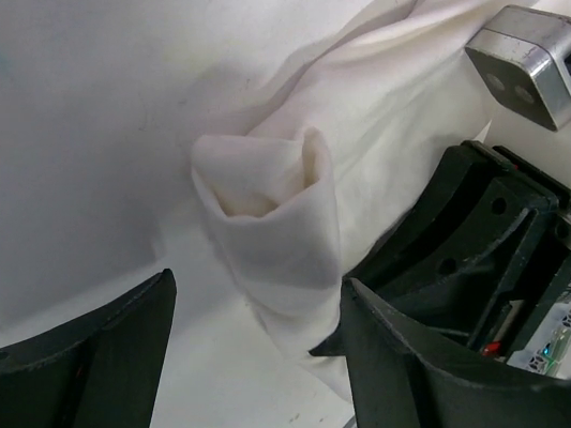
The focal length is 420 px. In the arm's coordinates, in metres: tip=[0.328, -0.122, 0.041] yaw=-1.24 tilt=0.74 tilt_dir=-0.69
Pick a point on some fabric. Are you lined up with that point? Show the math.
Fabric: at (314, 227)
Where the gripper would land if it went straight down: (226, 260)
Gap right in the picture ≈ 0.019 m
Gap up in the picture ≈ 0.020 m
Picture right, in the arm's axes = (cos(yaw), sin(yaw)) = (cos(-1.24), sin(-1.24)) = (0.325, -0.946)
Picture up, in the arm's axes = (-sin(yaw), cos(yaw)) = (0.946, 0.325)
Move = gap right × picture right + gap up × picture up = 0.019 × (0.325, -0.946) + 0.020 × (0.946, 0.325) = (0.025, -0.011) m
Target = tip + move = (0.328, -0.122) + (0.025, -0.011) = (0.353, -0.133) m
Length of the move = √(0.025² + (-0.011)²) = 0.027 m
Lined up (within 0.02 m)? 0.027 ≥ 0.02, so no
